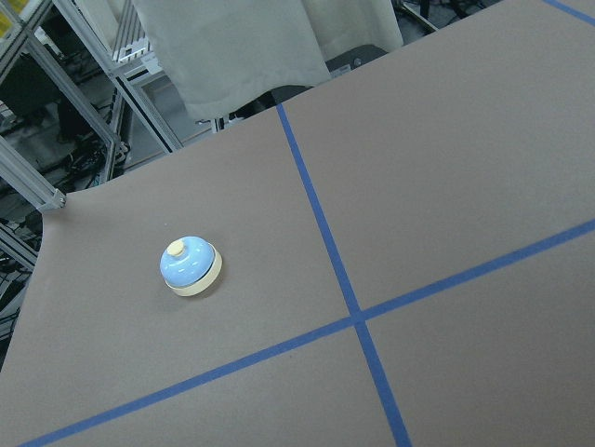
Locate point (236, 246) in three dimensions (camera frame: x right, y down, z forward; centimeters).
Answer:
(-7.0, 2.4, 49.9)

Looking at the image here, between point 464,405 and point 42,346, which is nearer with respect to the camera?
point 464,405

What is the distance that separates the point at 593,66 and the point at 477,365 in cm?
37.7

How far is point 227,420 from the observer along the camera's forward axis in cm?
36.1

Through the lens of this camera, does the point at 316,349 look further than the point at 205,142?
No

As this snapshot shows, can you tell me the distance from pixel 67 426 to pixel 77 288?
0.188 metres

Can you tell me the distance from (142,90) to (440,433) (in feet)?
3.808

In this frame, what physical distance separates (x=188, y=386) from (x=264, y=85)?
1.004 meters

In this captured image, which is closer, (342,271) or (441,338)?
(441,338)

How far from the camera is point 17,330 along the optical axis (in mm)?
540

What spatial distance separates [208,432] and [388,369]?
0.158 m

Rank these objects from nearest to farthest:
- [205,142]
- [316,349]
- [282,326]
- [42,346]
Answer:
[316,349] → [282,326] → [42,346] → [205,142]

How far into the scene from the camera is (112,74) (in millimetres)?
1148

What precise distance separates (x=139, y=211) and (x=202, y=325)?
25.3 cm

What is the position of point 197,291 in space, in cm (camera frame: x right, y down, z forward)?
(-10.7, 7.1, 46.3)

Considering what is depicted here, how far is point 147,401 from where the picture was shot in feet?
1.318

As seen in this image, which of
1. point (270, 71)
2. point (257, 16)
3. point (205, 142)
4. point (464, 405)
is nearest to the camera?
point (464, 405)

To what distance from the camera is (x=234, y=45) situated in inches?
45.27

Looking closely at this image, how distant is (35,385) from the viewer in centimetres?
46.5

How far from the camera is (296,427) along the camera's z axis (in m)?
0.336

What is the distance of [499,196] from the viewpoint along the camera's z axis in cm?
40.9

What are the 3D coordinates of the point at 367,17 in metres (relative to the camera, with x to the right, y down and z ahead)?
(0.186, -0.550, 1.142)

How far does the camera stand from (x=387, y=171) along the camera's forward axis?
0.488m
